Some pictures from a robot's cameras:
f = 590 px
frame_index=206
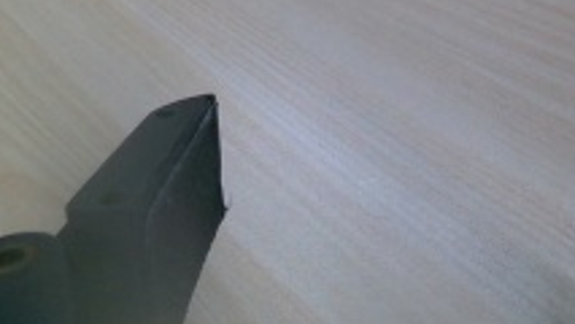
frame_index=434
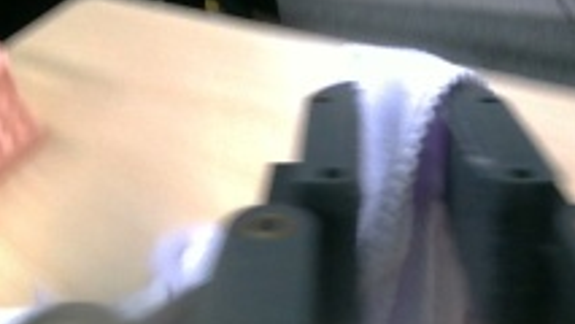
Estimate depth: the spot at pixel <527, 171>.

0.076m.

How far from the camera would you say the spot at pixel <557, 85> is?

1.259m.

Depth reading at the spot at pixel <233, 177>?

0.431m.

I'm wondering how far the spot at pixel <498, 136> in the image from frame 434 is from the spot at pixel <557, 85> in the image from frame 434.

1.318m.

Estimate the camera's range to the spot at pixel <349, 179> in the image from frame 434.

0.079m.

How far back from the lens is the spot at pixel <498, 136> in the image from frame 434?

0.086m.

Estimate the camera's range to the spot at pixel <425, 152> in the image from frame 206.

0.158m.

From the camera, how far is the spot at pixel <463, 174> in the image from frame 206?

0.152m.

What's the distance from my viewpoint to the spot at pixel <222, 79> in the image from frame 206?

0.193m.

